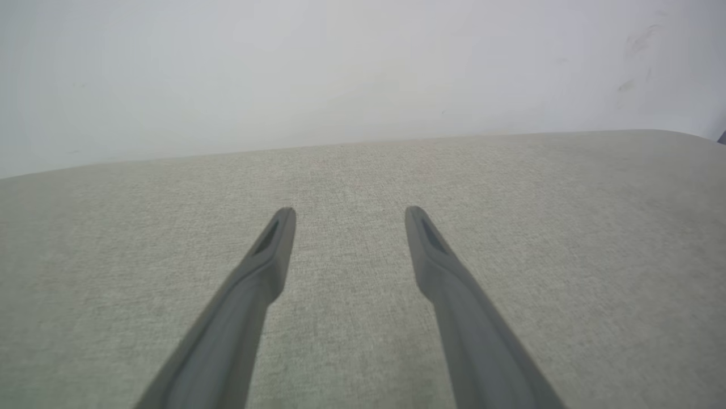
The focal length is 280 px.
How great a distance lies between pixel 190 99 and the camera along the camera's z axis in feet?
1.49

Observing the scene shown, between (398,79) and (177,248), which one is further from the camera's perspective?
(398,79)

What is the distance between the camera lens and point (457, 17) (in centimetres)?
45.8

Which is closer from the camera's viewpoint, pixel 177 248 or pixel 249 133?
pixel 177 248

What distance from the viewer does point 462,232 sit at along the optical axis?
203mm

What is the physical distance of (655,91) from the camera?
24.21 inches

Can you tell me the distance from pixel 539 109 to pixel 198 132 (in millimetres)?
680

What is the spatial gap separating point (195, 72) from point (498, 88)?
542 mm

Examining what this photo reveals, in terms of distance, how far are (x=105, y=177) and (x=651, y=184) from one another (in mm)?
547

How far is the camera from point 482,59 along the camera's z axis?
0.50m

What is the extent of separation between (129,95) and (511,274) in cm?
58.1

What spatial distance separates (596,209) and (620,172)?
9.9 cm

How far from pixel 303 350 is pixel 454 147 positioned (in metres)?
0.28

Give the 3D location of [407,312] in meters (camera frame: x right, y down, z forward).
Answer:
(0.024, 0.064, 0.151)

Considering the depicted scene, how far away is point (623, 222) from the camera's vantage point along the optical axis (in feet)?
0.70

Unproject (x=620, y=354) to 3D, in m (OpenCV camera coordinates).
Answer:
(0.130, 0.081, 0.133)

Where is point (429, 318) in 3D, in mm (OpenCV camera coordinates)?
(35, 66, 148)

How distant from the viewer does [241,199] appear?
23.4cm

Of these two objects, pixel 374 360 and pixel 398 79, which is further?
pixel 398 79

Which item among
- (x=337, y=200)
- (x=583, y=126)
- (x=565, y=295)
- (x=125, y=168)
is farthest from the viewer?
(x=583, y=126)

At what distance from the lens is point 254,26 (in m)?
0.41

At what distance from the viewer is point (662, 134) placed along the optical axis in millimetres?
405

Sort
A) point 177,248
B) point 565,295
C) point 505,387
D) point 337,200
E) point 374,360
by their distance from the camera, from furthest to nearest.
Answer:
point 337,200
point 177,248
point 565,295
point 374,360
point 505,387
